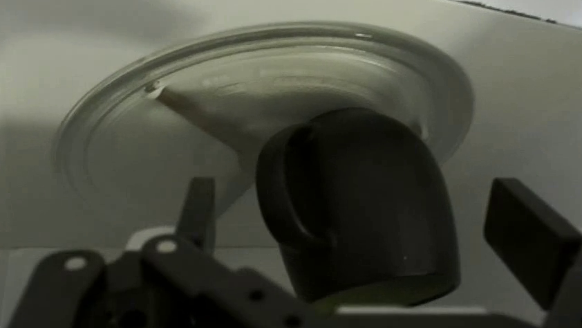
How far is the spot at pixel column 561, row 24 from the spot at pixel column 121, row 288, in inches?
10.2 inches.

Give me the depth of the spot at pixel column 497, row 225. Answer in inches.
6.3 inches.

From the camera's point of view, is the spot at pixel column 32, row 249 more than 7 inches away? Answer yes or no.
Yes.

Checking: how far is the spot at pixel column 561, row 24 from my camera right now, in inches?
10.7 inches.

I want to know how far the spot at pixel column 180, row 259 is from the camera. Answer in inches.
4.4 inches.

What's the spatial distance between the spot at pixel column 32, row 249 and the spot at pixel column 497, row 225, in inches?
15.6 inches.

